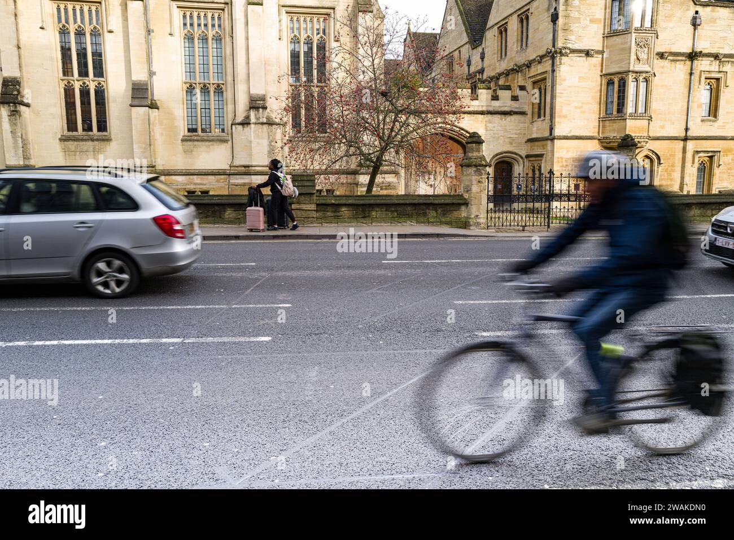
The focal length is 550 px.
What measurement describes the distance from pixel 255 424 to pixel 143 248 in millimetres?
4759

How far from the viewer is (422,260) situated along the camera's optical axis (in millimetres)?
11453

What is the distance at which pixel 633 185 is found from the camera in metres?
3.27

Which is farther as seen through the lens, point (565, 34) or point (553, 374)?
point (565, 34)

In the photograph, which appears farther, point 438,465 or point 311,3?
point 311,3

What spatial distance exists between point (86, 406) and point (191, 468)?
4.71 ft

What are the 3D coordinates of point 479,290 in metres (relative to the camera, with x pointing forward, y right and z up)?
(8.50, 1.75, -0.32)

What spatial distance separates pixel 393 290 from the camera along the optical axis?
8469 millimetres

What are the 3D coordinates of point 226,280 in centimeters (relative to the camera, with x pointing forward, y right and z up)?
(916, -235, -18)

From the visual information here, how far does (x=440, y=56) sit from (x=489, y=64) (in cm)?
1815

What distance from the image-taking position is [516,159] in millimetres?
32906

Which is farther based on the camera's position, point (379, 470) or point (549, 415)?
point (549, 415)

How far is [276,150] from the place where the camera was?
2570 centimetres

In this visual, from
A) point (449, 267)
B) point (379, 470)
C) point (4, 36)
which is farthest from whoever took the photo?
point (4, 36)

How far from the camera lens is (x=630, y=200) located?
326 centimetres

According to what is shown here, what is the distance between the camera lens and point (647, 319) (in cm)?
671

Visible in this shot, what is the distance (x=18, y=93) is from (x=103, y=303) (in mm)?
21429

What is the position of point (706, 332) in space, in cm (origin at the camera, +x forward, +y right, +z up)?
(338, 210, -39)

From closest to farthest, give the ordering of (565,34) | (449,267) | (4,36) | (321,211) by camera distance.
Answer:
(449,267) → (321,211) → (4,36) → (565,34)

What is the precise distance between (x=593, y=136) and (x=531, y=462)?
100 feet

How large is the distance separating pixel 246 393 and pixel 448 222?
14.9 m

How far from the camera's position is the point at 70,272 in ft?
25.5

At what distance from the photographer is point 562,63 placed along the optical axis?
96.4 feet
